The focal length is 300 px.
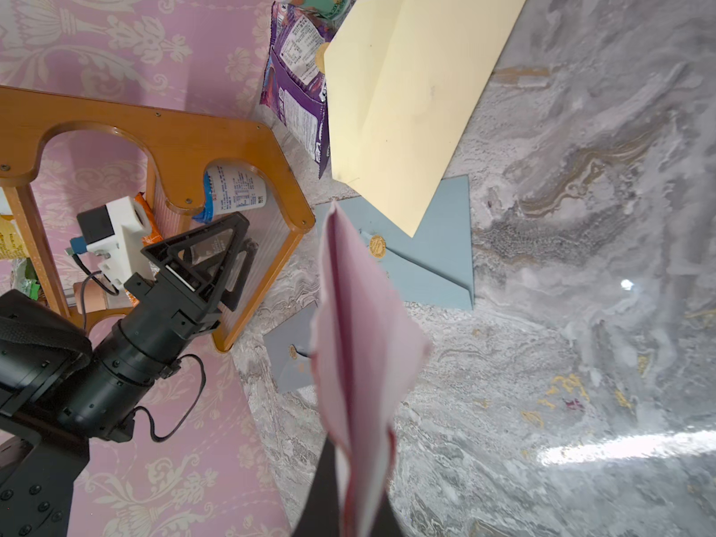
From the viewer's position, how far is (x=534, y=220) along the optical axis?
23.2cm

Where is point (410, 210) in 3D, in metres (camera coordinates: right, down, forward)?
(0.052, -0.055, 0.306)

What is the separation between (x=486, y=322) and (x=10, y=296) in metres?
0.37

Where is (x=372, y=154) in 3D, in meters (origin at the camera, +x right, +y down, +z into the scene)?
(0.015, -0.116, 0.327)

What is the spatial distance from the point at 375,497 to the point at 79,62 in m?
0.53

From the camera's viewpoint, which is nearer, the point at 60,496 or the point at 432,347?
the point at 60,496

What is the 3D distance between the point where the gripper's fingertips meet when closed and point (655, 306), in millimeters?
212

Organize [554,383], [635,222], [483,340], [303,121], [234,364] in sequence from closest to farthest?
1. [635,222]
2. [554,383]
3. [483,340]
4. [303,121]
5. [234,364]

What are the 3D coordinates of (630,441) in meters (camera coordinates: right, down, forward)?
(0.184, 0.109, 0.215)

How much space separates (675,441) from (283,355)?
489 mm

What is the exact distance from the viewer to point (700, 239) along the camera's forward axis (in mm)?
176

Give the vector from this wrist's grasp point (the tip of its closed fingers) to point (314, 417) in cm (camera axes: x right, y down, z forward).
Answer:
(-7.2, 18.9, 42.2)

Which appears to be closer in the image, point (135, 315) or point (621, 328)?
point (621, 328)

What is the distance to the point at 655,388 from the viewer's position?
0.20 meters

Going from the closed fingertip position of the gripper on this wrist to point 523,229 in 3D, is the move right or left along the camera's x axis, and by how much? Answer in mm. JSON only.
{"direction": "right", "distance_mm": 131}

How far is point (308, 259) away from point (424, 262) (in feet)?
0.65

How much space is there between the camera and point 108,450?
0.62 metres

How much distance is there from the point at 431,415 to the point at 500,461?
0.07m

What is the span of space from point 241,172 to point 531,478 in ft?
1.54

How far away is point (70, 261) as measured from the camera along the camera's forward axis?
0.61 metres

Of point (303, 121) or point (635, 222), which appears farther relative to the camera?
point (303, 121)

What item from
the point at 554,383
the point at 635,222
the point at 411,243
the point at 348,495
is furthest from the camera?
the point at 411,243

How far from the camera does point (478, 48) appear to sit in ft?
0.77

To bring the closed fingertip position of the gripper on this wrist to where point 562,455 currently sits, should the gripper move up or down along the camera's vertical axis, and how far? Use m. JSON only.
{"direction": "down", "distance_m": 0.088}

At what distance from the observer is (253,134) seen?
0.43 meters

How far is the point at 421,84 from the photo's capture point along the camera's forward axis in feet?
0.90

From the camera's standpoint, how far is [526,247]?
23.9cm
